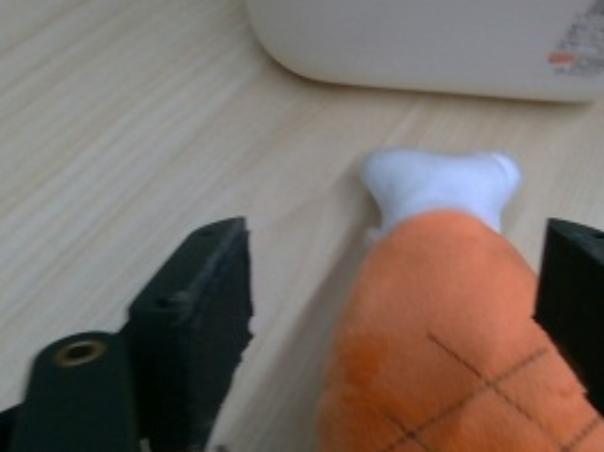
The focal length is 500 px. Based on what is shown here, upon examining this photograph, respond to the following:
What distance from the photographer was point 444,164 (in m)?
0.160

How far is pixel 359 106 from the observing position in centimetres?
20.3

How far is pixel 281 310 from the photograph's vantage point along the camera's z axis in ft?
0.547

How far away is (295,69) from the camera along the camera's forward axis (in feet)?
0.647

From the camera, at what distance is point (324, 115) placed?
0.200m

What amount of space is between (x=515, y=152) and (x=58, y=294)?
0.577ft

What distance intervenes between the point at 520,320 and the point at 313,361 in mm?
67

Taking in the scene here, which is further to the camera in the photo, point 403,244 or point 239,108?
point 239,108

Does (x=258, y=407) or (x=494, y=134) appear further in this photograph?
(x=494, y=134)

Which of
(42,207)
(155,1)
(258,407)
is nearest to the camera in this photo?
(258,407)

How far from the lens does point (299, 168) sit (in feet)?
0.621

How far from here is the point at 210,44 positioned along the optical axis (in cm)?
21.1

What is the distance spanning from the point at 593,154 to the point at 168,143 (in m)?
0.173

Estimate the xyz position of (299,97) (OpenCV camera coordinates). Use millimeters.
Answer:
(0, -52, 203)

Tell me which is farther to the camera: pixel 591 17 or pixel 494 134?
pixel 494 134

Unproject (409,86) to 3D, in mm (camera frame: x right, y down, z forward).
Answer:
(43, -56, 195)

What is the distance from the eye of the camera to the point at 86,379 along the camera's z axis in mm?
62

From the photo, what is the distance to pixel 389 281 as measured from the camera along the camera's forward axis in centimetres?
13.4

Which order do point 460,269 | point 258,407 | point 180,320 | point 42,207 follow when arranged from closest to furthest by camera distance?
point 180,320, point 460,269, point 258,407, point 42,207

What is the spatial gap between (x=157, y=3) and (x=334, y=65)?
8.7cm

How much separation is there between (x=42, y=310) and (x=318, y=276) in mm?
87

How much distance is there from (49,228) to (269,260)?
7.4 centimetres

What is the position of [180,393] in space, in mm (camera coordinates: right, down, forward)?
(-16, 23, 69)
